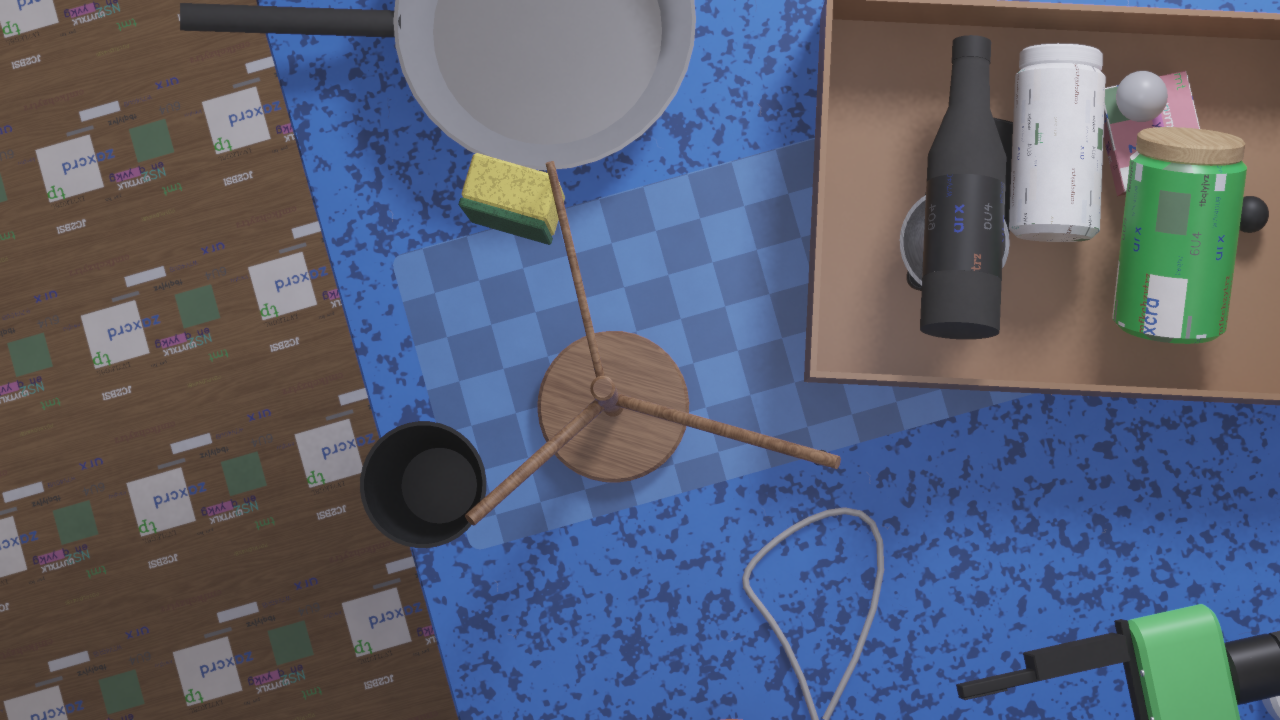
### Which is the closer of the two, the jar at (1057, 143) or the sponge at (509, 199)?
the sponge

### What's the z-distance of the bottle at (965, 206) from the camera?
1.64 meters

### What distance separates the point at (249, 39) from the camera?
2.66 meters

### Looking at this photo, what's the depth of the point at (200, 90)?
2.66 meters

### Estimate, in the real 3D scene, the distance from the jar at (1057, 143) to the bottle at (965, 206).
0.10 meters

